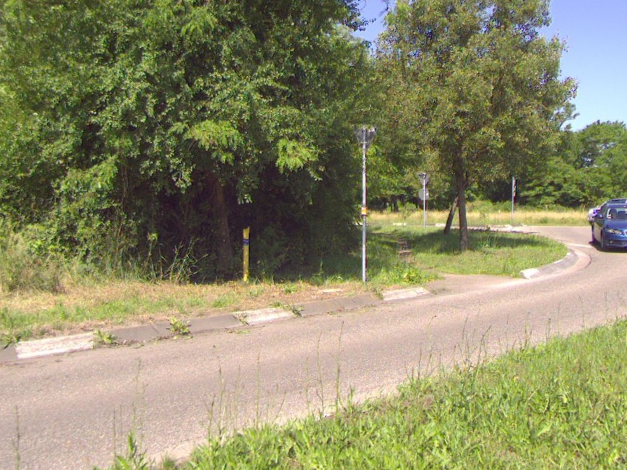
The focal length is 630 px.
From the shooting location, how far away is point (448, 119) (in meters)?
16.1

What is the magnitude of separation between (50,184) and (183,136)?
2917 millimetres

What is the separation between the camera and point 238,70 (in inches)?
433

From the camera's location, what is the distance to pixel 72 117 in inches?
398

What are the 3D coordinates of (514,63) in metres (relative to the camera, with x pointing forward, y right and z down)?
(16.84, 5.29, -4.36)

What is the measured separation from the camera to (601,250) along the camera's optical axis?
18837mm

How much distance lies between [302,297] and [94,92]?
4.95 meters

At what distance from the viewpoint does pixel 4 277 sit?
29.8 feet

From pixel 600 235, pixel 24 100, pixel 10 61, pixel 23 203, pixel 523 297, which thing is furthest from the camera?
pixel 600 235

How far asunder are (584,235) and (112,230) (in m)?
19.5

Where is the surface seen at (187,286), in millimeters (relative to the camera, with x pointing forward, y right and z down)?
(9937, -2032, 787)

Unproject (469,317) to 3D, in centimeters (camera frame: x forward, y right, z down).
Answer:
(838, 199, 101)

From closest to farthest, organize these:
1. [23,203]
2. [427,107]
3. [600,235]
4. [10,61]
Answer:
[23,203] → [10,61] → [427,107] → [600,235]

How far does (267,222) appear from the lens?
589 inches

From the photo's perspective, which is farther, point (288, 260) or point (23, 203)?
point (288, 260)

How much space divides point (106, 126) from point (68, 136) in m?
0.65

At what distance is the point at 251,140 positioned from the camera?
10.7 metres

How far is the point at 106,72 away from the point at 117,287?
3.20 m

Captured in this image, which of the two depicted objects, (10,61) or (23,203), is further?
(10,61)

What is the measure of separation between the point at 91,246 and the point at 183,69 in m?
3.84

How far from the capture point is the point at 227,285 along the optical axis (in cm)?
1020

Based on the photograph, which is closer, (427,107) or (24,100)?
(24,100)

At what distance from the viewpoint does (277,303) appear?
358 inches
